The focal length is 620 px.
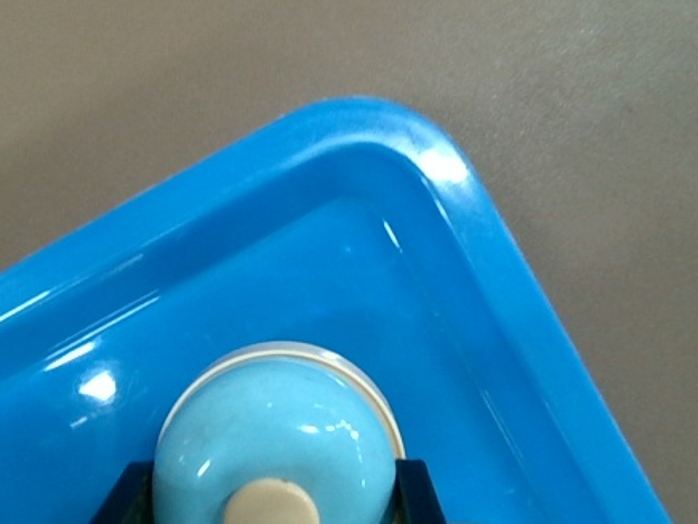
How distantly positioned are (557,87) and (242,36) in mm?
105

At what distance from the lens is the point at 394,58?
0.205m

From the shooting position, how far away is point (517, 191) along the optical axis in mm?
204

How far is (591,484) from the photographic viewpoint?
169mm

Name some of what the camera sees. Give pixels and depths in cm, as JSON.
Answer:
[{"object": "bell", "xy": [276, 500], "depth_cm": 12.2}]

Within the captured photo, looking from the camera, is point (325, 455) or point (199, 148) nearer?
point (325, 455)

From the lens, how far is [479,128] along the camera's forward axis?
20.4cm

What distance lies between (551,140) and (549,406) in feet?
0.284

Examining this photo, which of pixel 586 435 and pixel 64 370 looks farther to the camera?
pixel 64 370

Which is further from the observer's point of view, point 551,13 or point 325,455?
point 551,13

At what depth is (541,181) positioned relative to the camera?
20.4cm

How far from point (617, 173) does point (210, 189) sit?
0.426 feet

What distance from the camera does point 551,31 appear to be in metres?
0.206

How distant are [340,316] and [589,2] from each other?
0.432ft

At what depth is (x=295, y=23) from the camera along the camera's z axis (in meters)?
0.205

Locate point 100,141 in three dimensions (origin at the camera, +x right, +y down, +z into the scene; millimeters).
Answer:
(-83, -40, 202)

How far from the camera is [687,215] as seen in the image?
8.04 inches

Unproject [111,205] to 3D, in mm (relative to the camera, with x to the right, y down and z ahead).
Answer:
(-79, -19, 202)
